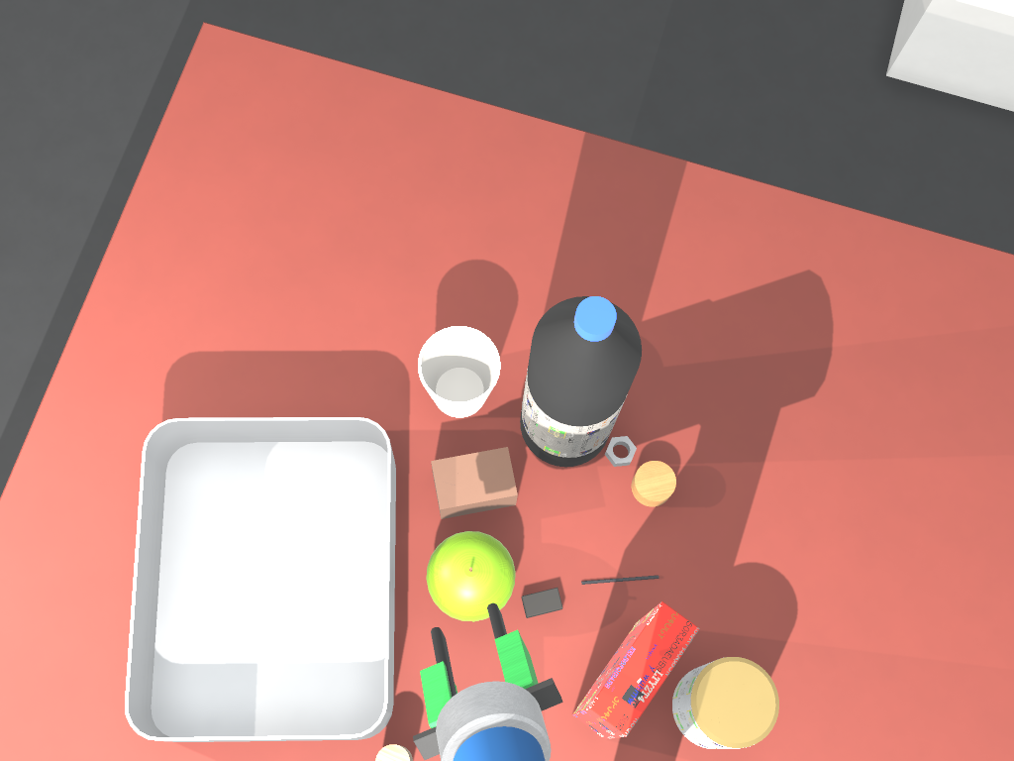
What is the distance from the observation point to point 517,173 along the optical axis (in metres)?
1.31

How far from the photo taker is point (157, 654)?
3.795 ft

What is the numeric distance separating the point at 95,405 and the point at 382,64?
112.0 centimetres

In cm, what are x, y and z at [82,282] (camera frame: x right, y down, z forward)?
(-68.3, -15.7, 204.8)

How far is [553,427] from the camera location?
3.595ft

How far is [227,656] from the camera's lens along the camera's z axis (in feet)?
3.80

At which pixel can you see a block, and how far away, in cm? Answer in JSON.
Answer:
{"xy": [542, 602], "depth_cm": 116.9}

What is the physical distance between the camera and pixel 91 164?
6.912ft

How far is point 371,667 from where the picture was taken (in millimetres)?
1159

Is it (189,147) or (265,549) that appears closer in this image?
(265,549)

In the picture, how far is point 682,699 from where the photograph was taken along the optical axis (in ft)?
3.61

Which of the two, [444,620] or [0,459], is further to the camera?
[0,459]

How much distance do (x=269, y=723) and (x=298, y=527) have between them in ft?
0.58

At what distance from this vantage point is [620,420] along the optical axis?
123.5 cm

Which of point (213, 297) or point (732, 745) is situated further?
point (213, 297)

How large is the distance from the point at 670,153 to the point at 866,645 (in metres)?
1.15

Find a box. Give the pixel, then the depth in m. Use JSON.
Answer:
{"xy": [636, 672], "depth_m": 1.004}

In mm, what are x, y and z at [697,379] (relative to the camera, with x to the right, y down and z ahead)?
(187, -1, 1249)

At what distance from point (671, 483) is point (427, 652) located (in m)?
0.28
